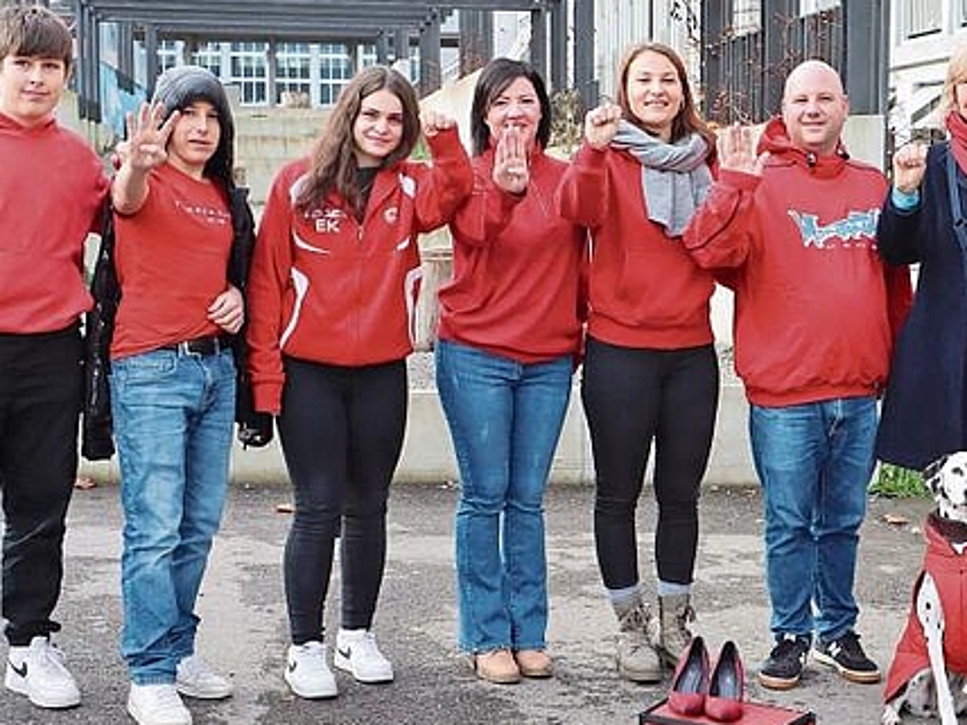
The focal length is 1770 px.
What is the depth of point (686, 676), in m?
4.891
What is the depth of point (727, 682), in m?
4.895
